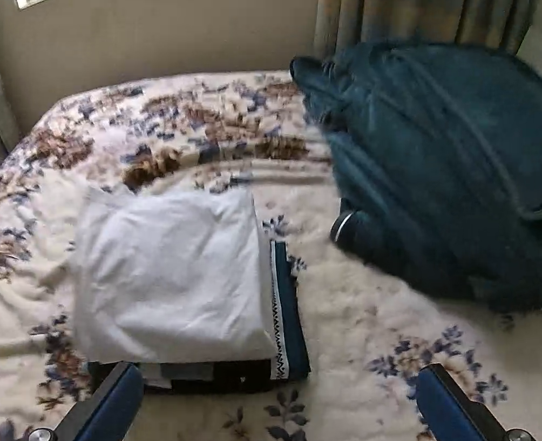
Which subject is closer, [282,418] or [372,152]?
[282,418]

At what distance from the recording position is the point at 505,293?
0.368 m

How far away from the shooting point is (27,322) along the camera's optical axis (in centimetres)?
39.2

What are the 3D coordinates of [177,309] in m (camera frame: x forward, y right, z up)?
(0.295, -0.088, -0.082)

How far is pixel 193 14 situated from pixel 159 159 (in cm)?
78.0

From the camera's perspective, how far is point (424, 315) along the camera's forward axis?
1.464ft

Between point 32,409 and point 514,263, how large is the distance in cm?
70.9

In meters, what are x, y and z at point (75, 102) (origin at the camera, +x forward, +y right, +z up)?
(0.957, -0.668, 0.431)

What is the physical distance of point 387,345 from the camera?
0.413 meters

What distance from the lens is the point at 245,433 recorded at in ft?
1.082

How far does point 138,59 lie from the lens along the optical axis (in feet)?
3.862

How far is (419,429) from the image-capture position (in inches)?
12.86

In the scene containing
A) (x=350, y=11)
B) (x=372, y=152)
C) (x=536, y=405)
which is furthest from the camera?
(x=350, y=11)

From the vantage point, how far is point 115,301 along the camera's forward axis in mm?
284

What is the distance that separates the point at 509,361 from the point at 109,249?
1.882ft

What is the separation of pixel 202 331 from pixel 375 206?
1.176 ft

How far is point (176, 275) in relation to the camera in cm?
31.0

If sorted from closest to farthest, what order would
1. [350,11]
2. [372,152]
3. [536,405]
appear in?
[536,405] < [372,152] < [350,11]

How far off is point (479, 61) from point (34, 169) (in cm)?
110.6

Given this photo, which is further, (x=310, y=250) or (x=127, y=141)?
(x=127, y=141)

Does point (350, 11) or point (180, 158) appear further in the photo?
point (350, 11)

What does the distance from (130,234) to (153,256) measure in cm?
3.9

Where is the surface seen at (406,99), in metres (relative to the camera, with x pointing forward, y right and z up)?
(0.595, 0.265, 0.250)
